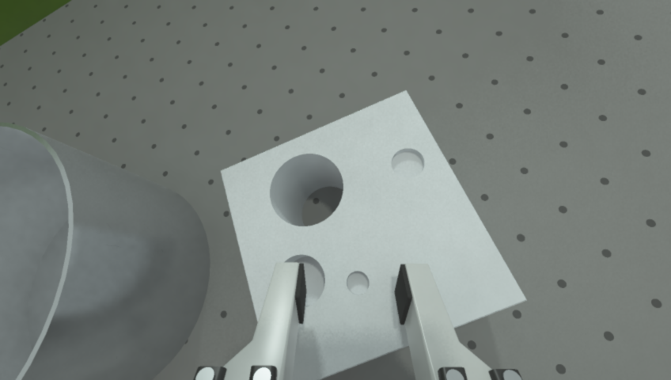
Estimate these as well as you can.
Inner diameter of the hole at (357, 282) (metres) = 0.01
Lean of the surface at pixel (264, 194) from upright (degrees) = 90
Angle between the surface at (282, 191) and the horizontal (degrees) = 90
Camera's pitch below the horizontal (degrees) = 70
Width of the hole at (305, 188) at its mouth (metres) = 0.04
